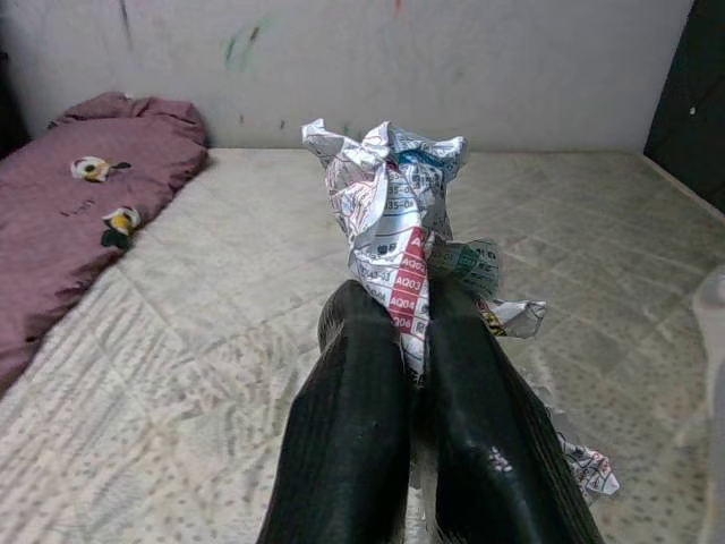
Q: Is distance camera to the spot at (209,424) smaller than 10 inches? (yes/no)
A: no
Q: Work out how far the crumpled paper wrapper @ (392,204) is from the camera's viewpoint.
A: 3.5 inches
Q: distance camera the spot at (40,322)
A: 27.3 inches
